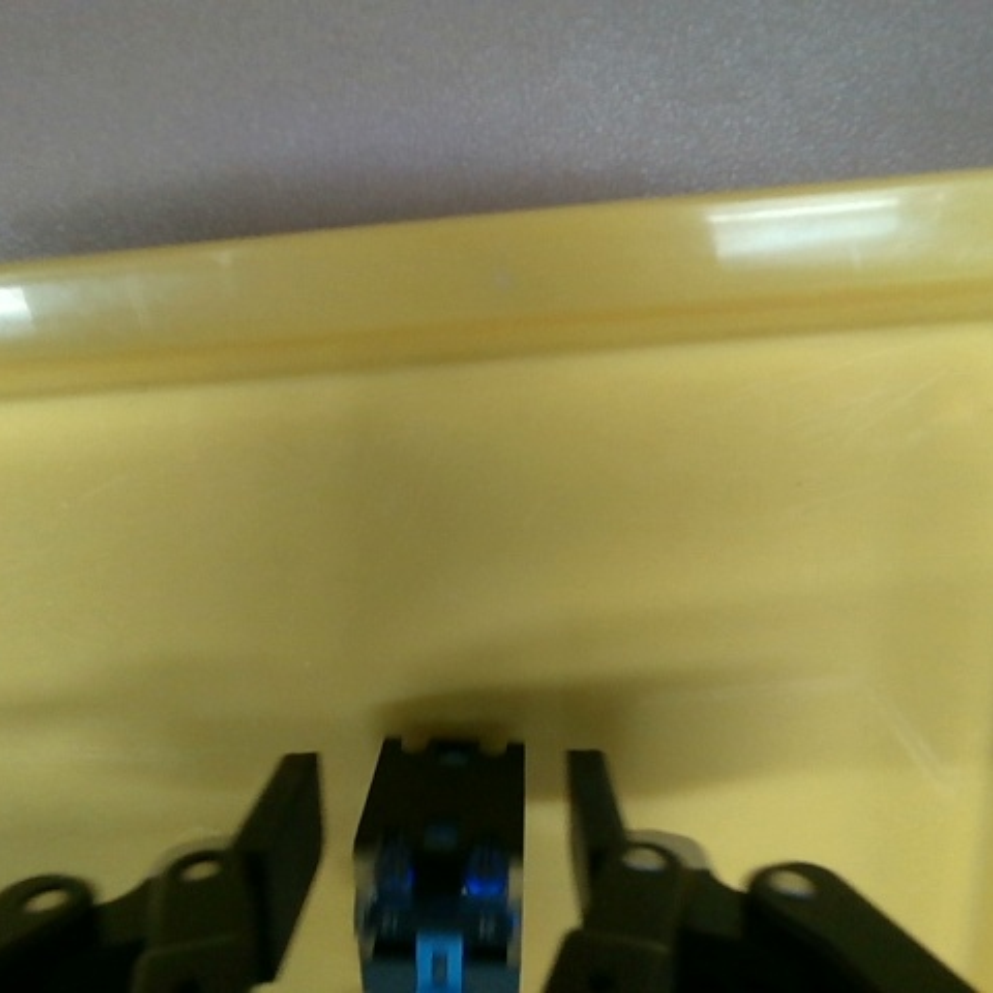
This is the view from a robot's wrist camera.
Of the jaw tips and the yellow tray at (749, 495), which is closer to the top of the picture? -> The yellow tray at (749, 495).
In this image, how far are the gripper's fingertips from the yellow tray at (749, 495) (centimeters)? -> 8.5 cm.
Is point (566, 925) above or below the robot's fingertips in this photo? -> Below.
